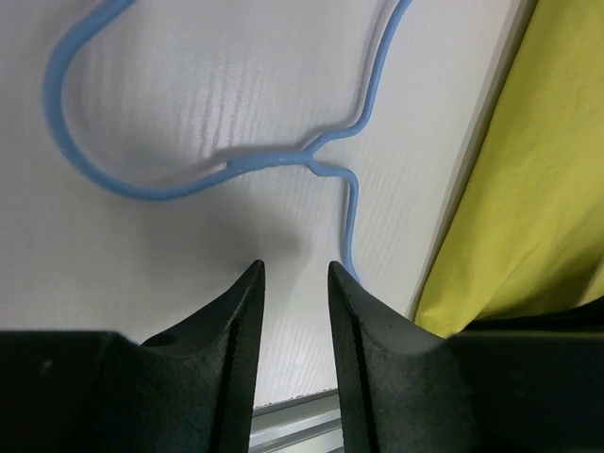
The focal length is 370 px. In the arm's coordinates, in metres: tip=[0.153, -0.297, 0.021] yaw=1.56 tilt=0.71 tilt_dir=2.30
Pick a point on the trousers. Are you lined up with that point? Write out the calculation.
Trousers: pixel (528, 208)
Where the gripper would land, going straight down: (283, 264)
Error right in the image ≈ 0.126 m
Error up in the image ≈ 0.010 m
Image right, in the arm's axes = (cos(yaw), sin(yaw)) = (cos(1.56), sin(1.56)) = (0.011, 1.000)
Image up, in the arm's axes = (-sin(yaw), cos(yaw)) = (-1.000, 0.011)
Move = error right × image right + error up × image up = 0.126 × (0.011, 1.000) + 0.010 × (-1.000, 0.011) = (-0.009, 0.126) m
Goal = tip + move = (0.153, -0.297) + (-0.009, 0.126) = (0.144, -0.171) m
Distance to move = √((-0.009)² + 0.126²) = 0.126 m
Lined up (within 0.02 m)? 0.126 ≥ 0.02, so no
